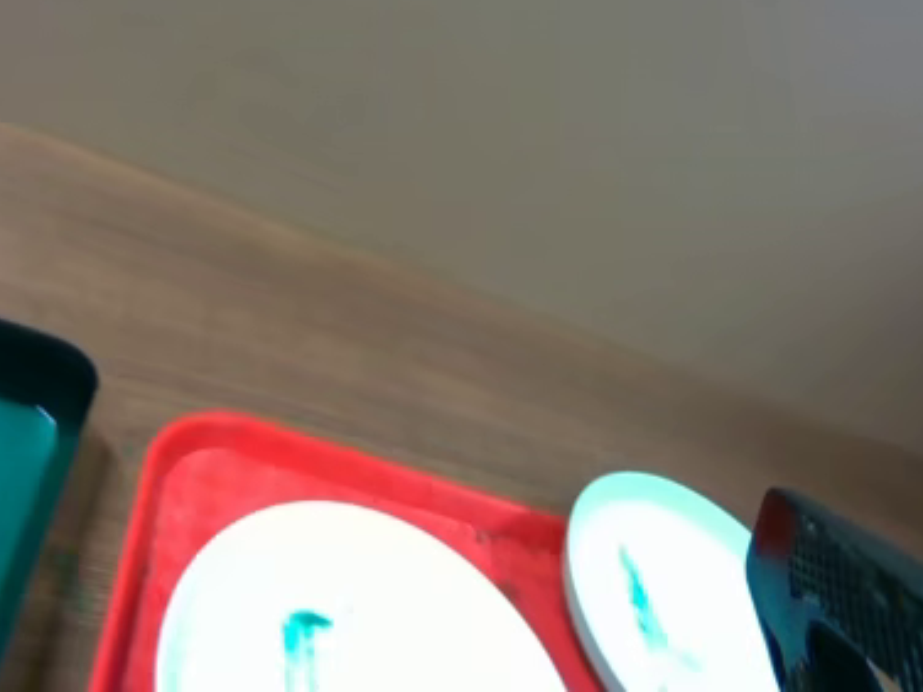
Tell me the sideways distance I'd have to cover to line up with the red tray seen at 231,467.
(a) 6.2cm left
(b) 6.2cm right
(a)

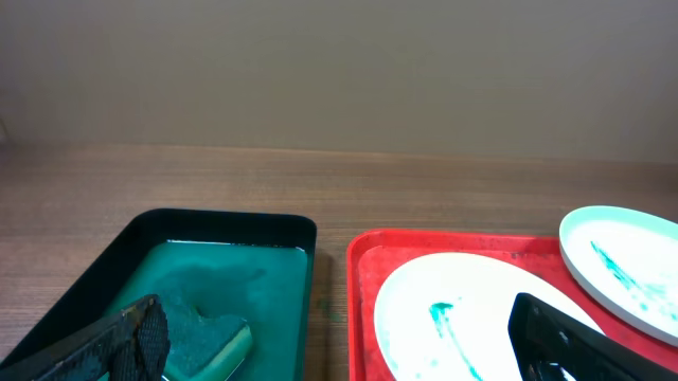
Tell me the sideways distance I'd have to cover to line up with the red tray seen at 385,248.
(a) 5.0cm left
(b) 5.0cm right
(b)

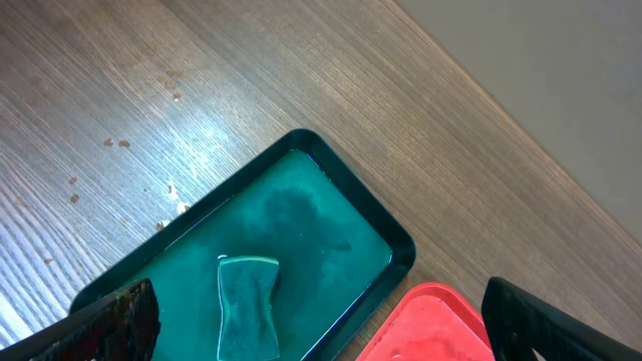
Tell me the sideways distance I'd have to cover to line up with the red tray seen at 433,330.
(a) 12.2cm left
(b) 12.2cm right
(b)

